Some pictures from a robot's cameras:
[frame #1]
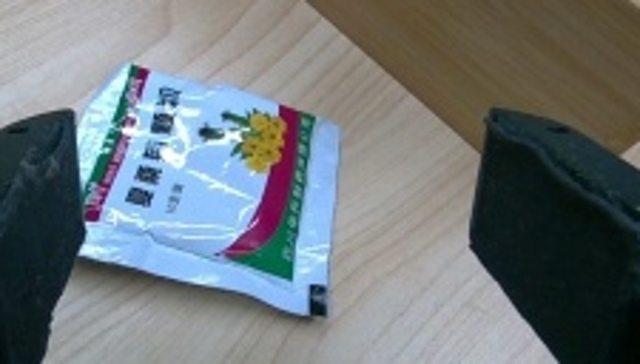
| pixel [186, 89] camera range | 7 inches |
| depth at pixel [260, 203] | 7 inches |
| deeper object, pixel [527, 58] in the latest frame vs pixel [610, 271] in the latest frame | Pixel [527, 58] in the latest frame |
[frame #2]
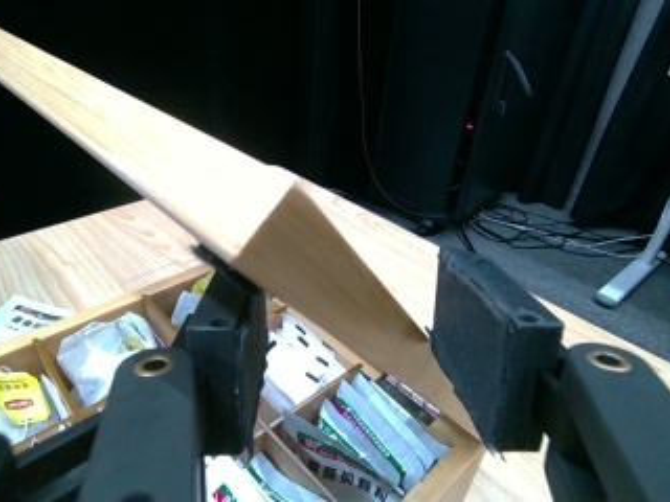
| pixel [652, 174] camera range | 75 inches |
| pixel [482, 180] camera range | 74 inches |
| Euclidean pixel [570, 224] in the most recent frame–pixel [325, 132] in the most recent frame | 47 inches |
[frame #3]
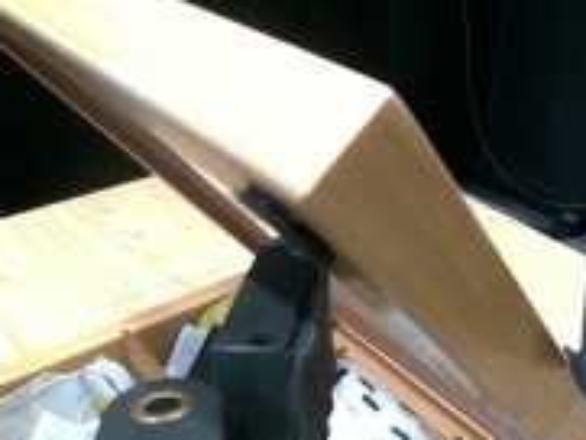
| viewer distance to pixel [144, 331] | 13 inches |
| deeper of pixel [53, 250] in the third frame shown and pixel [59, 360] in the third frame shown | Pixel [53, 250] in the third frame shown |
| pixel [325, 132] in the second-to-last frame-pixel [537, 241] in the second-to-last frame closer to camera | Pixel [325, 132] in the second-to-last frame |
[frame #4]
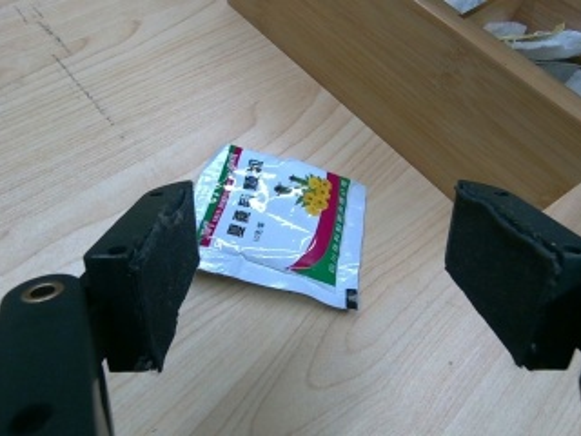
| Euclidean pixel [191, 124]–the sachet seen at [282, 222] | 3 inches |
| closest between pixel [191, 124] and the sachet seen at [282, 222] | The sachet seen at [282, 222] |
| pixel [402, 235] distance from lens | 8 inches |
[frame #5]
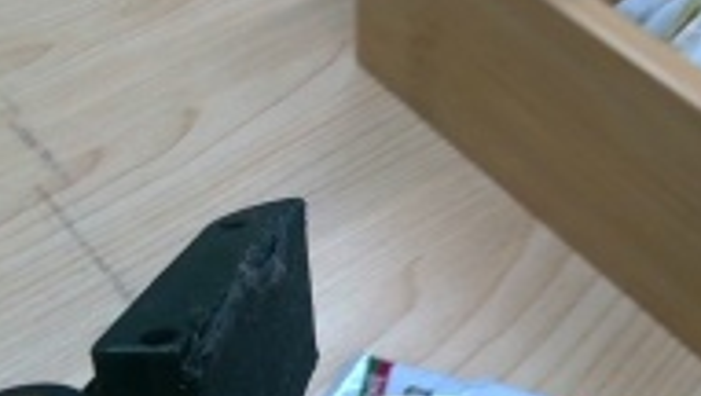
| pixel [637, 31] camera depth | 8 inches |
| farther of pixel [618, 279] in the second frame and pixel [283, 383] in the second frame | Pixel [618, 279] in the second frame |
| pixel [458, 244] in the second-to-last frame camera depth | 4 inches |
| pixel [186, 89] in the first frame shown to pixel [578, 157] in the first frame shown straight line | 5 inches |
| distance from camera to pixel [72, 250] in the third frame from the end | 21 inches |
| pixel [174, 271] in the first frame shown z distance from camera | 6 inches |
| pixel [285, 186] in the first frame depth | 7 inches |
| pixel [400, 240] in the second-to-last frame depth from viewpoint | 8 inches |
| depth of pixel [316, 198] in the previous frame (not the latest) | 7 inches |
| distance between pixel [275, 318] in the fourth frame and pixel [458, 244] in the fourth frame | 4 inches |
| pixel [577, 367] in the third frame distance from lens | 4 inches |
